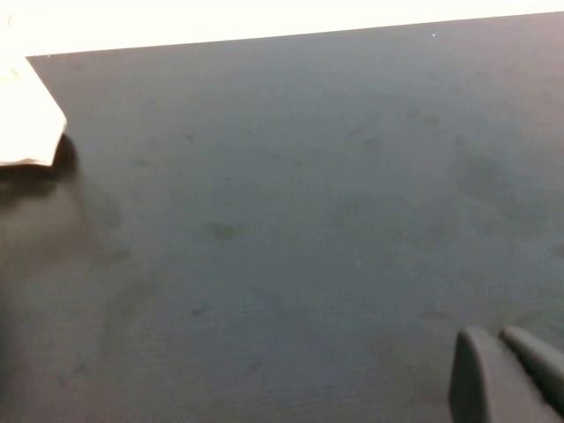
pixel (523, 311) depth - 27.3cm
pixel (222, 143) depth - 35.9cm
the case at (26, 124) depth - 34.3cm
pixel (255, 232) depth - 30.1cm
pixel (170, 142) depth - 35.7cm
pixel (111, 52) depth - 44.2cm
